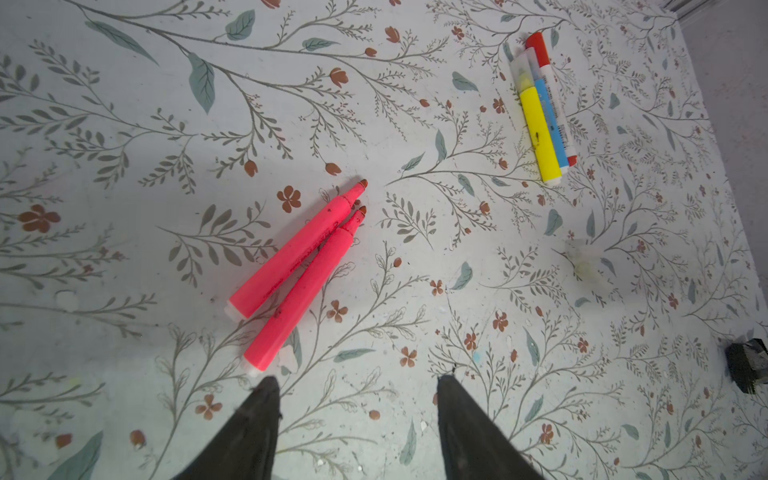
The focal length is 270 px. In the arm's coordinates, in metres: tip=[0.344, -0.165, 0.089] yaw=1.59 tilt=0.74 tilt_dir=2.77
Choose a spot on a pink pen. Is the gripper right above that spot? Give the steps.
Pink pen: pixel (265, 347)
Where the gripper would land: (314, 349)
Offset right in the image ≈ -0.031 m
Offset up in the image ≈ 0.005 m
Image right, in the arm's axes = (cos(yaw), sin(yaw)) = (cos(1.59), sin(1.59)) = (-0.019, 1.000)
Image up, in the arm's axes = (-sin(yaw), cos(yaw)) = (-1.000, -0.019)
Move = offset right * image right + offset up * image up = -0.031 * (-0.019, 1.000) + 0.005 * (-1.000, -0.019) = (-0.004, -0.031) m
Target = tip + move = (0.344, -0.165) + (-0.004, -0.031) = (0.340, -0.196) m
Length of the move = sqrt((-0.004)^2 + (-0.031)^2) = 0.031 m
Lined up (within 0.02 m)? 0.031 >= 0.02, so no
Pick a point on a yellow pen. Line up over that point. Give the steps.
Yellow pen: pixel (518, 65)
Where the gripper would land: (314, 349)
Offset right in the image ≈ 0.213 m
Offset up in the image ≈ 0.261 m
Image right, in the arm's axes = (cos(yaw), sin(yaw)) = (cos(1.59), sin(1.59)) = (-0.019, 1.000)
Image up, in the arm's axes = (-sin(yaw), cos(yaw)) = (-1.000, -0.019)
Move = offset right * image right + offset up * image up = 0.213 * (-0.019, 1.000) + 0.261 * (-1.000, -0.019) = (-0.265, 0.208) m
Target = tip + move = (0.344, -0.165) + (-0.265, 0.208) = (0.079, 0.043) m
Length of the move = sqrt((-0.265)^2 + 0.208^2) = 0.337 m
Lined up before moving (within 0.02 m)? 0.337 >= 0.02, so no
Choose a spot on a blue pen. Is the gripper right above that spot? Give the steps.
Blue pen: pixel (540, 84)
Where the gripper would land: (314, 349)
Offset right in the image ≈ 0.232 m
Offset up in the image ≈ 0.239 m
Image right, in the arm's axes = (cos(yaw), sin(yaw)) = (cos(1.59), sin(1.59)) = (-0.019, 1.000)
Image up, in the arm's axes = (-sin(yaw), cos(yaw)) = (-1.000, -0.019)
Move = offset right * image right + offset up * image up = 0.232 * (-0.019, 1.000) + 0.239 * (-1.000, -0.019) = (-0.243, 0.227) m
Target = tip + move = (0.344, -0.165) + (-0.243, 0.227) = (0.101, 0.062) m
Length of the move = sqrt((-0.243)^2 + 0.227^2) = 0.333 m
Lined up (within 0.02 m)? 0.333 >= 0.02, so no
